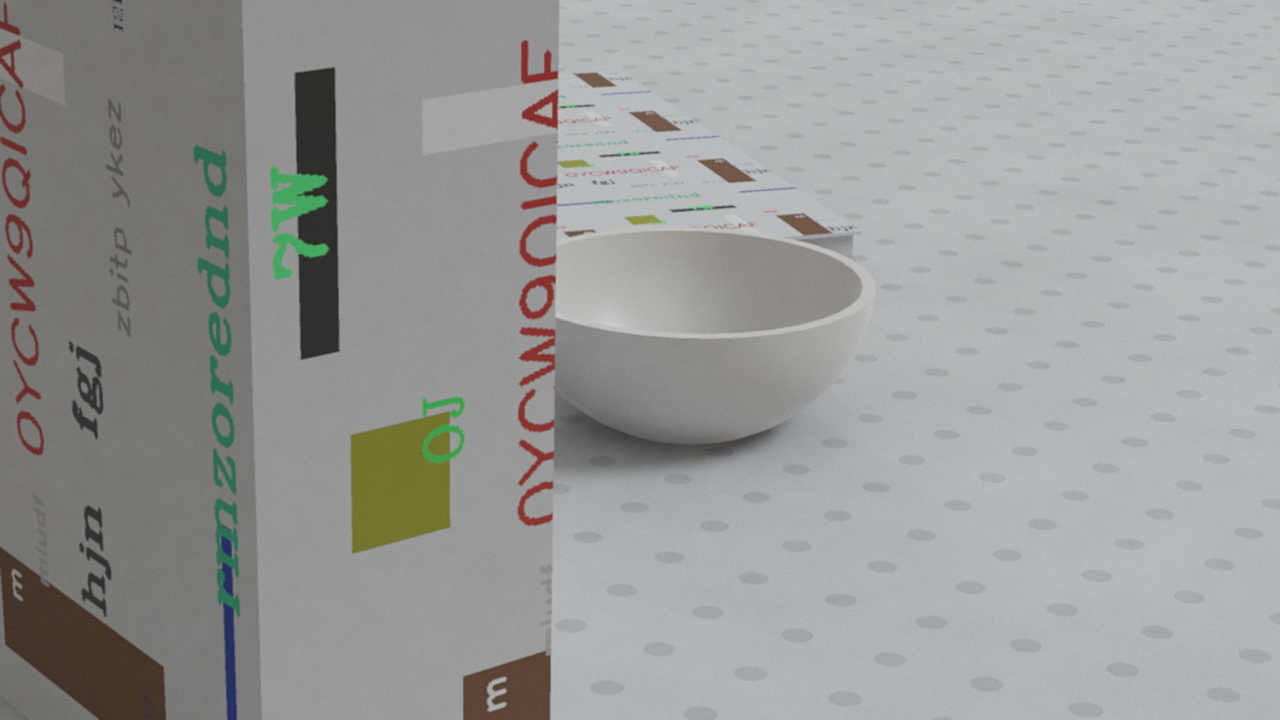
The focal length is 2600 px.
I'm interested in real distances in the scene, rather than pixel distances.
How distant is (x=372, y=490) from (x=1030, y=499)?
22.1 cm

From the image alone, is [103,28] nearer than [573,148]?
Yes

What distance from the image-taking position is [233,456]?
14.96 inches

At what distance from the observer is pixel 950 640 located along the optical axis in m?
0.502

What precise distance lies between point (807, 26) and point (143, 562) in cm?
67.2

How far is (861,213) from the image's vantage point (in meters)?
0.786

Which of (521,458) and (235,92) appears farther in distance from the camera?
(521,458)

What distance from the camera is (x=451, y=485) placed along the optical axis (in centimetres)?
39.9

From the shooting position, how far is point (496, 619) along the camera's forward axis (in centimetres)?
41.3

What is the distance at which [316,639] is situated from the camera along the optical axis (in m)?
0.391

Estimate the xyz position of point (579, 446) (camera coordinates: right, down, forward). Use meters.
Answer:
(-0.014, 0.020, 0.596)

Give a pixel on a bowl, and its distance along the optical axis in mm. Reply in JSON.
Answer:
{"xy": [702, 299], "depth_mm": 643}

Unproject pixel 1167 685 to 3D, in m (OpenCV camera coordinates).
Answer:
(0.099, 0.061, 0.485)

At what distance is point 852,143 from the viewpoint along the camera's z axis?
86.7 cm

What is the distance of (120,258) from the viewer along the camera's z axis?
39.7cm

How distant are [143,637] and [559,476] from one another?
17.4 centimetres

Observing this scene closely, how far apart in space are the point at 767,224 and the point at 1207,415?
15.8 cm
